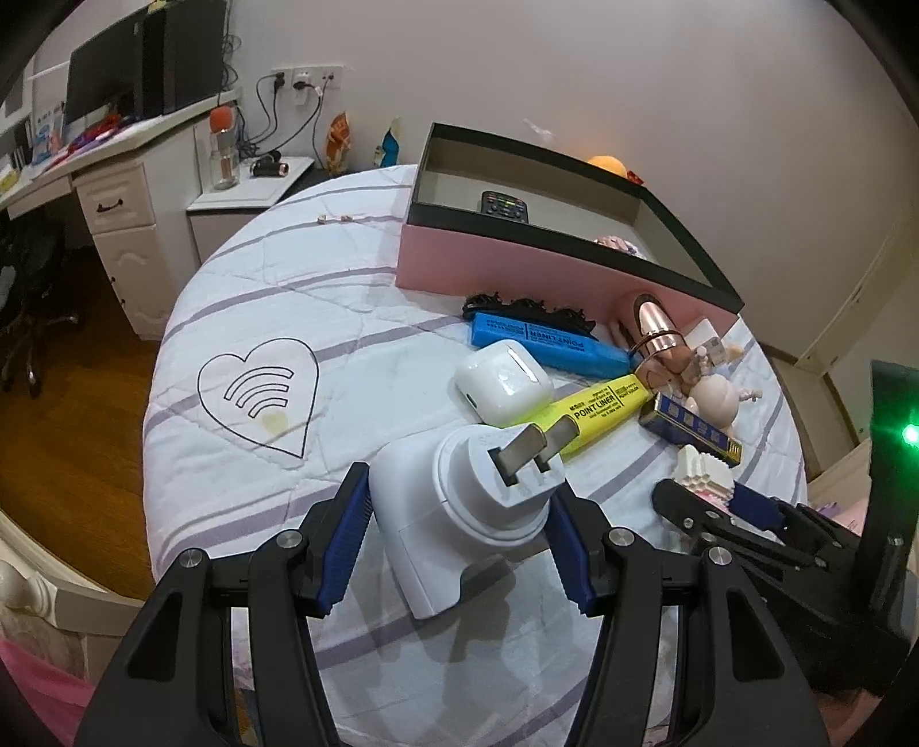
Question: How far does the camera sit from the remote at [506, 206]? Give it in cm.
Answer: Estimated at 28.7 cm.

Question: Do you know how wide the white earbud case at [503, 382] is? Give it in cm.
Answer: Around 3.9 cm across.

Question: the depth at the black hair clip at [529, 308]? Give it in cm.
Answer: That's 21.7 cm.

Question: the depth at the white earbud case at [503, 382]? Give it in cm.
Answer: It's roughly 16.2 cm from the lens.

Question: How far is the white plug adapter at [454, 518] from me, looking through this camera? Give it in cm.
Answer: Looks like 8.0 cm.

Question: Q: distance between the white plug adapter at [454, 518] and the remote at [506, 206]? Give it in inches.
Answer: Around 11.1 in.

